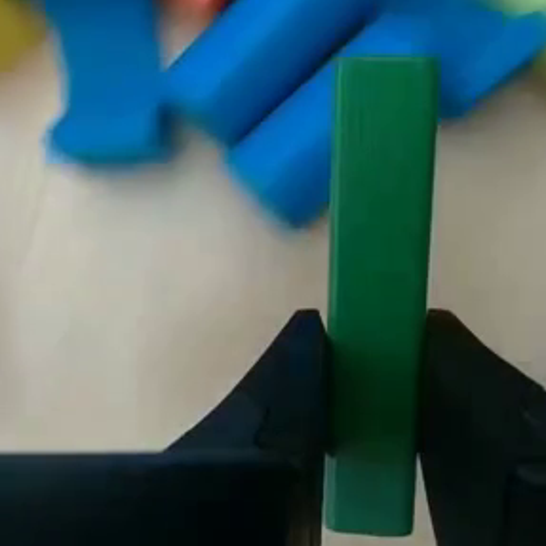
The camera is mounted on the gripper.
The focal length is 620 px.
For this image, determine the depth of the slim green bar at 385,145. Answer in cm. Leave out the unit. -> 8.6
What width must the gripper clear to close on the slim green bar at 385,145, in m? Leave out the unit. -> 0.014
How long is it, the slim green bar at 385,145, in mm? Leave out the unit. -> 71
